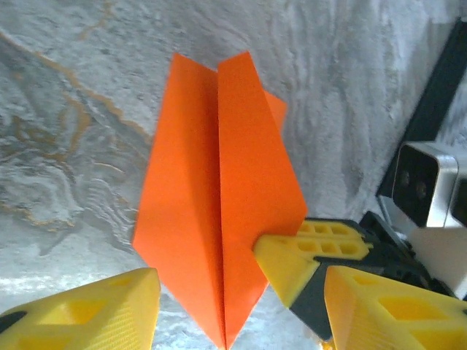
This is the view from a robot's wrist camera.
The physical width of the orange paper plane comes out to 0.090 m.
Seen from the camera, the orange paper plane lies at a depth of 0.172 m.
